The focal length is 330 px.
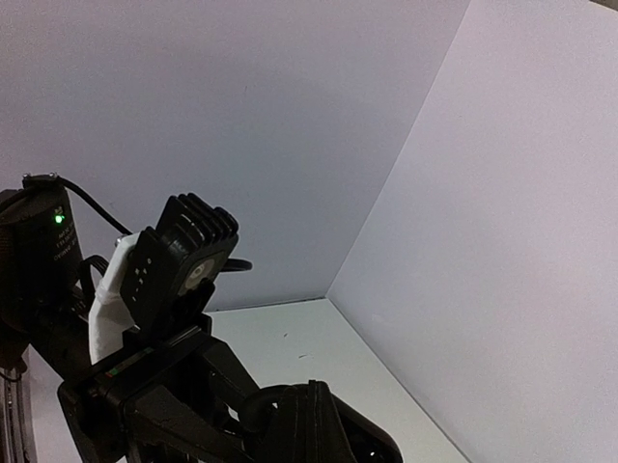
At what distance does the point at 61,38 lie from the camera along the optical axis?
0.912 feet

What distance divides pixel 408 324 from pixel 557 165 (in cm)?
45.8

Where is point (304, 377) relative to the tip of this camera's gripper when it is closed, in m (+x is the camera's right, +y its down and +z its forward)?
(0.006, 0.232, 0.513)

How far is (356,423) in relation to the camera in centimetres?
12.6

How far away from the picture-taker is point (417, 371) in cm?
67.4

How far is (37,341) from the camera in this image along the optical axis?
0.154 m

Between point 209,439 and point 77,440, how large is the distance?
0.065 m

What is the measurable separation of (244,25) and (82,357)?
1.444ft

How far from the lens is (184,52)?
1.244 ft

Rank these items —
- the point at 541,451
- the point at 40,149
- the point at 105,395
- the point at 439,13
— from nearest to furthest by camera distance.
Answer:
the point at 105,395 < the point at 40,149 < the point at 541,451 < the point at 439,13

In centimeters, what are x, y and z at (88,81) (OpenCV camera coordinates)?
(-27.0, -19.0, 33.0)

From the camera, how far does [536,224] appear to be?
496 mm

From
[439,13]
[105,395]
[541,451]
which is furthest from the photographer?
[439,13]

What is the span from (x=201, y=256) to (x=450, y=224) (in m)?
0.626

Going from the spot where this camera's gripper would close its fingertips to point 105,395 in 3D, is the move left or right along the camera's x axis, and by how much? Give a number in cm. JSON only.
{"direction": "left", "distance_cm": 8.1}

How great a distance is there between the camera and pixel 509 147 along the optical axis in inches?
21.06

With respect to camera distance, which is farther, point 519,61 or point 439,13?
point 439,13

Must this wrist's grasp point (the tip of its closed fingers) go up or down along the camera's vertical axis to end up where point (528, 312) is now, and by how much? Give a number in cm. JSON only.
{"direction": "down", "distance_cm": 9.4}

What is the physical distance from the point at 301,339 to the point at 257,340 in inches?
4.20

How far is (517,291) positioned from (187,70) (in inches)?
25.77

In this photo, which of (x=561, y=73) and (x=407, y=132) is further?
(x=407, y=132)

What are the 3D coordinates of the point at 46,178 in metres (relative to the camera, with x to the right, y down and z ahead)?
(-0.149, -0.031, 0.153)

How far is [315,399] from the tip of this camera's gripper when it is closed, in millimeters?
15

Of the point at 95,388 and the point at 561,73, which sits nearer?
the point at 95,388

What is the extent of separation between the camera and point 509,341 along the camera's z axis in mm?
521

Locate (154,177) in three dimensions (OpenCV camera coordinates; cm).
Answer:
(-22.1, -8.2, 45.8)

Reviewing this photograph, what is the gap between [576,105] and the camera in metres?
0.422
